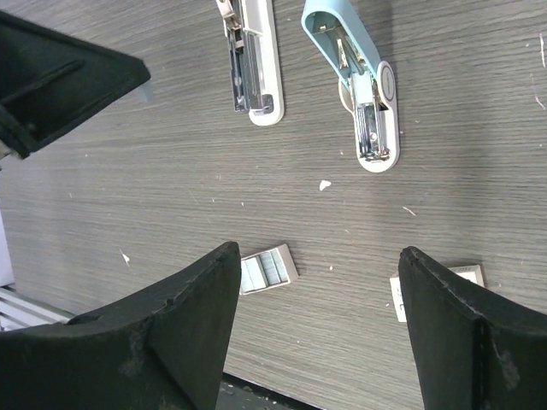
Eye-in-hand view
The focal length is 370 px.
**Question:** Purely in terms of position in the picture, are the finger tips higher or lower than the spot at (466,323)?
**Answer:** higher

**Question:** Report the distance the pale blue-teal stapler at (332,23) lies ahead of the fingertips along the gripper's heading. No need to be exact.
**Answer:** 0.10 m

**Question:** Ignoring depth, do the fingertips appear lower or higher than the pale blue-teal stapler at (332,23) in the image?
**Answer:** lower

